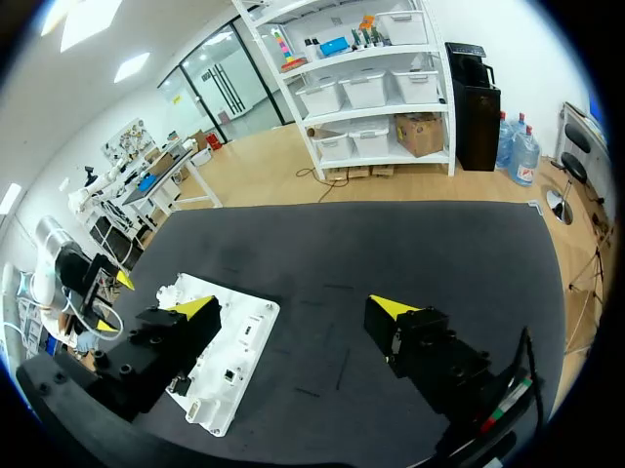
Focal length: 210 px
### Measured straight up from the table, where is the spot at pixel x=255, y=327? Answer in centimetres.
Relative to the table, the height of the spot at pixel x=255, y=327 is 2.6 centimeters.

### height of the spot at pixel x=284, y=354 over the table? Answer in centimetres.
The spot at pixel x=284, y=354 is 0.0 centimeters above the table.

